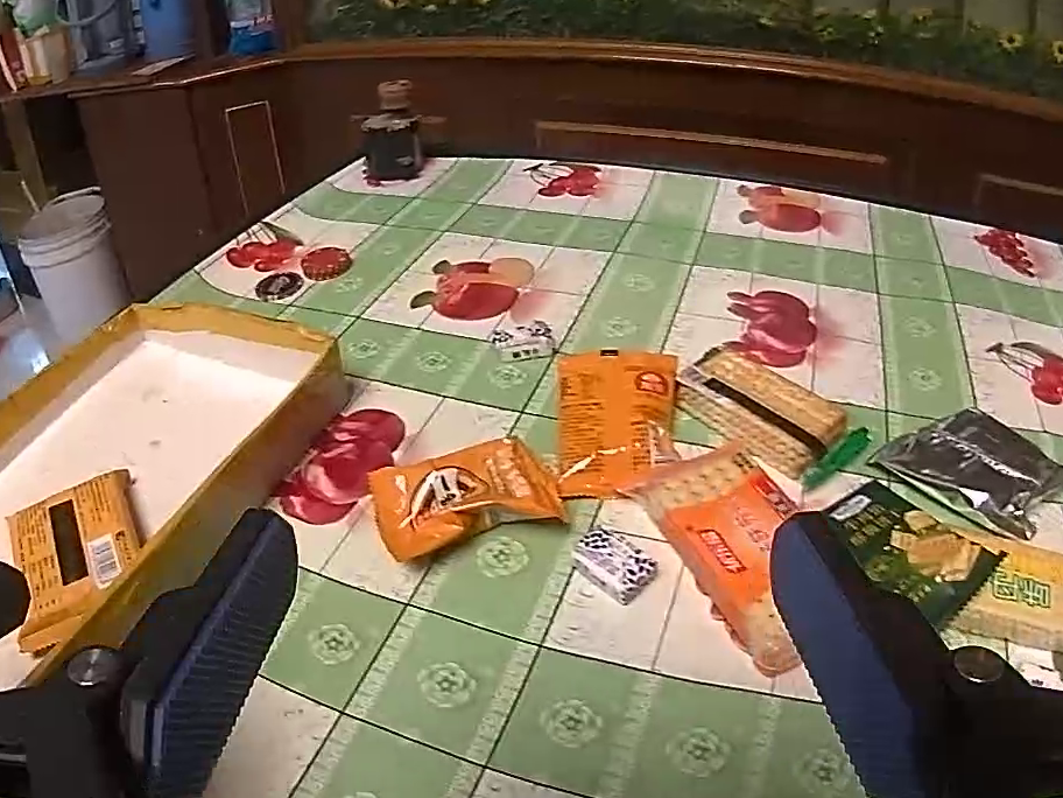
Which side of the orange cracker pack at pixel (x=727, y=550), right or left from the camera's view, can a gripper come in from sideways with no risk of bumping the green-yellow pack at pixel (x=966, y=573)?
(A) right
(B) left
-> (B)
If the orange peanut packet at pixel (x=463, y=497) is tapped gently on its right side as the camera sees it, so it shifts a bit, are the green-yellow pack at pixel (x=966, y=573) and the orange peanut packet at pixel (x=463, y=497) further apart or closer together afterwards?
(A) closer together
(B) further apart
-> (B)
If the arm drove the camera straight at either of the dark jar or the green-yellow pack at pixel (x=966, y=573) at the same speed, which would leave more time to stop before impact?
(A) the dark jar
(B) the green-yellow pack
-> (A)
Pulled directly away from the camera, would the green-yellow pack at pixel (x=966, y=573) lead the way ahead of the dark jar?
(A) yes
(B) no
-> (B)
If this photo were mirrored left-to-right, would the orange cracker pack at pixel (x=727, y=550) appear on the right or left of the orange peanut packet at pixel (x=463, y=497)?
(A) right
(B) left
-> (B)
